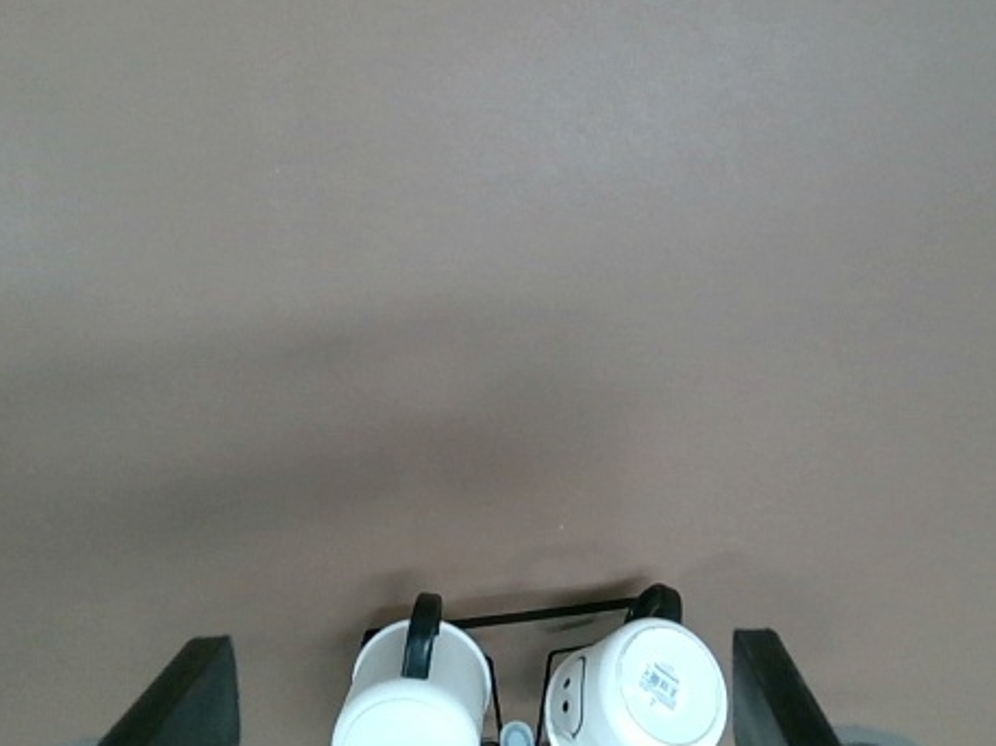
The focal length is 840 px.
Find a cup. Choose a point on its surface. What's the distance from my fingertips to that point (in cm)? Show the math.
Where the fingertips would meet: pixel (487, 647), depth ≈ 16.4 cm
Cup: pixel (409, 727), depth ≈ 47.9 cm
Ahead = object depth − fingertip depth = 47.9 − 16.4 = 31.5 cm
Right of the fingertips ≈ -6.5 cm
Down from the fingertips ≈ 16.2 cm
Straight-line distance = √(ahead² + right² + down²) = √(31.5² + (-6.5)² + 16.2²) = 36.0 cm
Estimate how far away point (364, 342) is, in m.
0.60
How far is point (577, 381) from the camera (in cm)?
60.8
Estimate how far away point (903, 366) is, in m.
0.61
